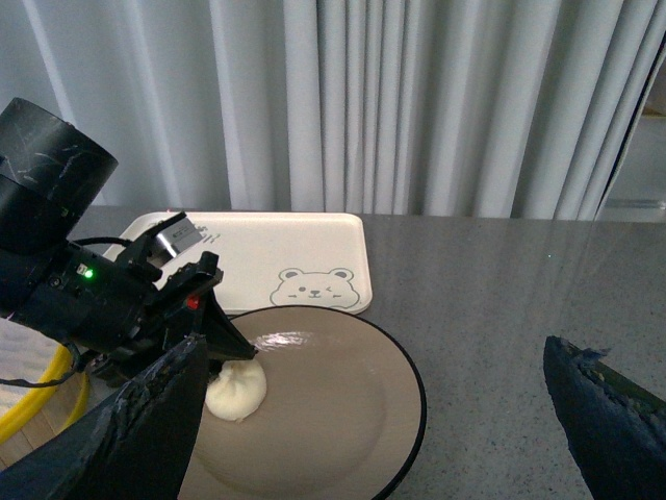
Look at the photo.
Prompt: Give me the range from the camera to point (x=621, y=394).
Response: 0.077 meters

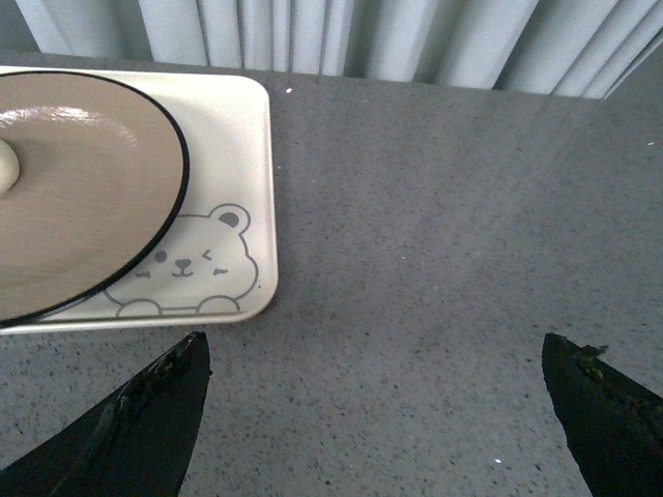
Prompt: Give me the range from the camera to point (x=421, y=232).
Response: 0.361 meters

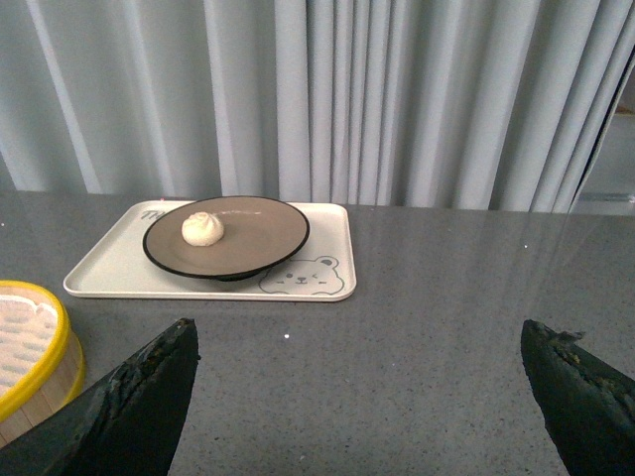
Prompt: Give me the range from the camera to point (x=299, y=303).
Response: 0.488 meters

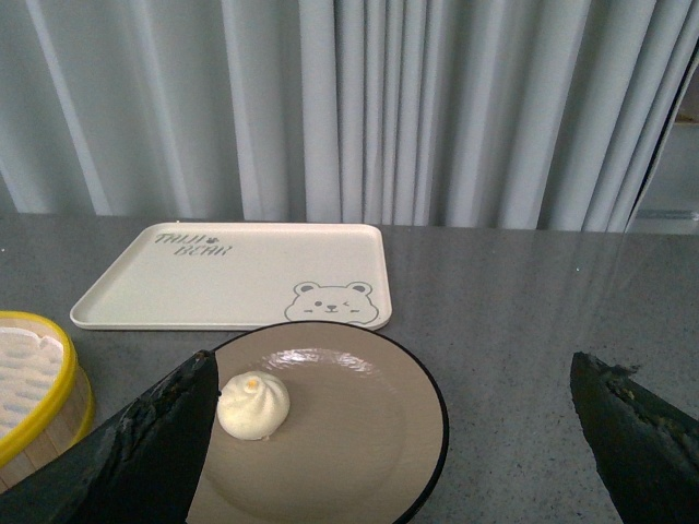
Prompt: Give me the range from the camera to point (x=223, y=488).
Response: 0.309 meters

